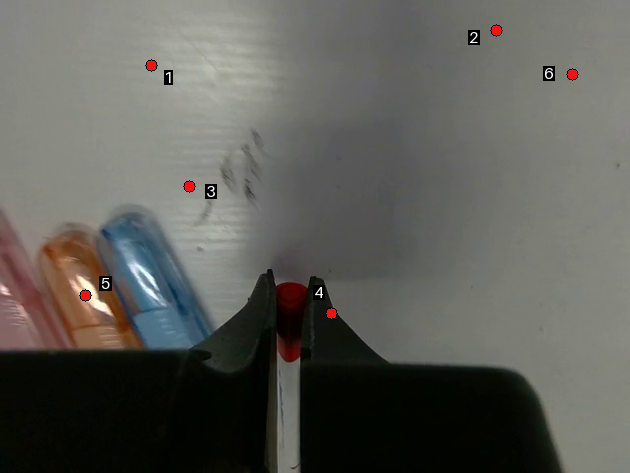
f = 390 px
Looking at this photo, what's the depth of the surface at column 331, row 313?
10.5 centimetres
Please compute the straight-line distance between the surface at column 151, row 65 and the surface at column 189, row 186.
4.1 centimetres
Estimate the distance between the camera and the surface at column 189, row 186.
14.1 centimetres
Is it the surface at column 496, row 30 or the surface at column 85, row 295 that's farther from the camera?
the surface at column 85, row 295
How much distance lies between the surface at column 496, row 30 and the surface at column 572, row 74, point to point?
3.1 centimetres
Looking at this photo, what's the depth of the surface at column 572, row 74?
12.6 centimetres
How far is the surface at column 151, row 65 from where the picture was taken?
12.2 centimetres
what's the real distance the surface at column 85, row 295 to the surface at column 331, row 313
10.3 centimetres
